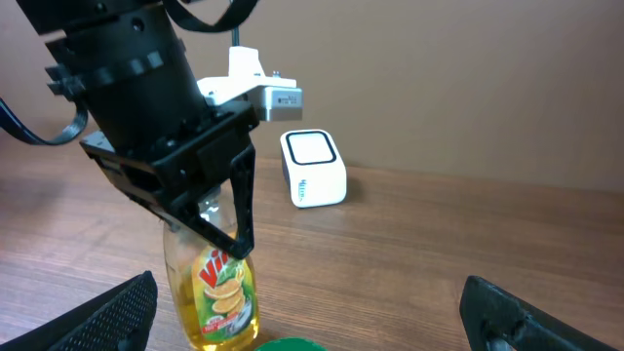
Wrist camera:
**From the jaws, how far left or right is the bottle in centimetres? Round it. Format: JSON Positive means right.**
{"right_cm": -7}

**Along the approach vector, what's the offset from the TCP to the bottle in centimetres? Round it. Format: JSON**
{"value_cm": 9}

